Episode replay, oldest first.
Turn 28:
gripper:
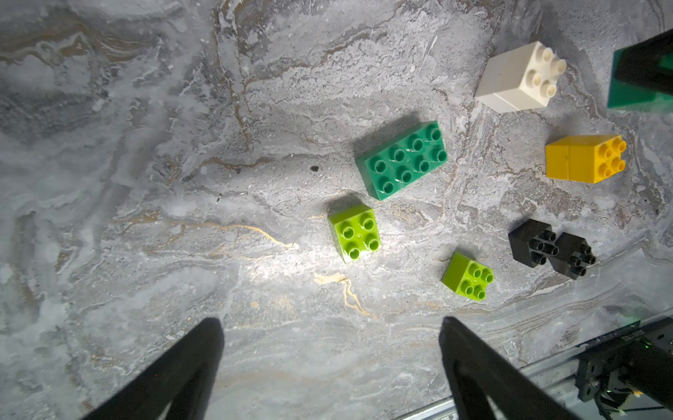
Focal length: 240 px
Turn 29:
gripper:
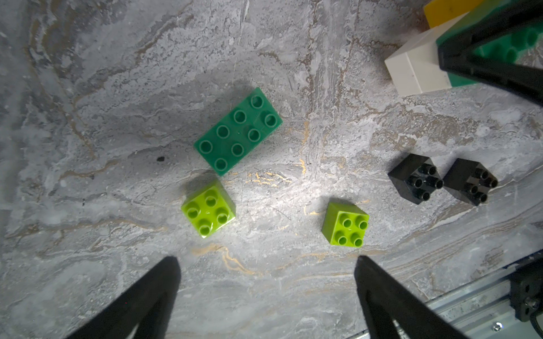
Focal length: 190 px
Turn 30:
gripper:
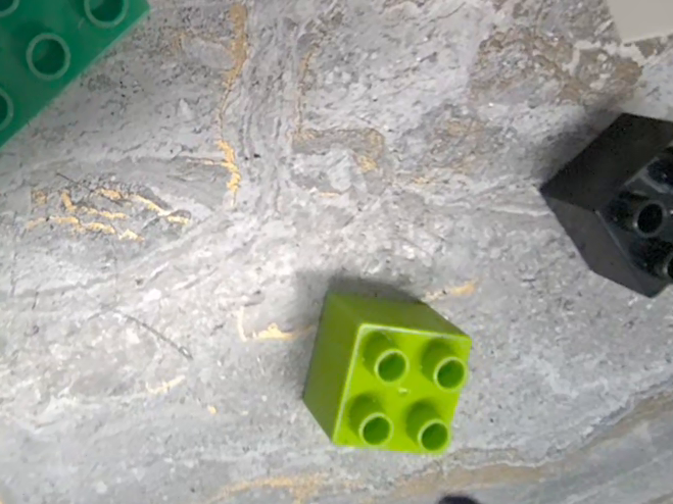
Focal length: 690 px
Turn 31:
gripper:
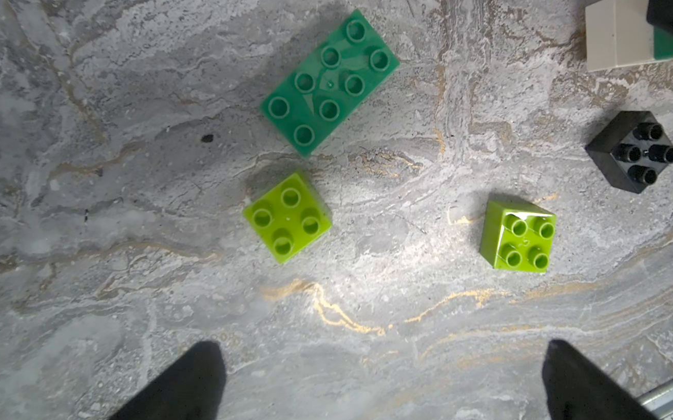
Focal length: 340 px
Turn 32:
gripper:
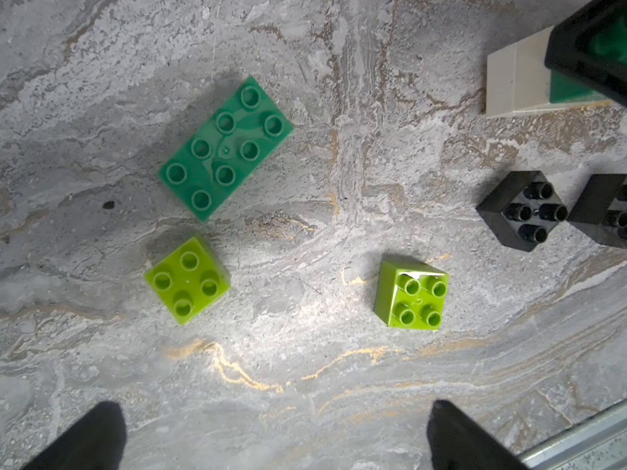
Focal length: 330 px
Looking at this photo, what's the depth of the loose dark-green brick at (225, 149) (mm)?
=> around 150 mm
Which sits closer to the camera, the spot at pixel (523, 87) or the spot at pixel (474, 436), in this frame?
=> the spot at pixel (474, 436)
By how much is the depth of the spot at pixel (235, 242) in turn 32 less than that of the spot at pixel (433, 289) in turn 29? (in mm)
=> 51 mm
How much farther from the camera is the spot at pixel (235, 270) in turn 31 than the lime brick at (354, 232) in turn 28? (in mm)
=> 28 mm
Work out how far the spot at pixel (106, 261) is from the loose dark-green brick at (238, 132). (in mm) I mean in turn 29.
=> around 154 mm
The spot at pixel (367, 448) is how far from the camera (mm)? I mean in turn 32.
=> around 215 mm
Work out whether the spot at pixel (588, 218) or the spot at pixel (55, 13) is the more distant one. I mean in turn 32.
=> the spot at pixel (588, 218)
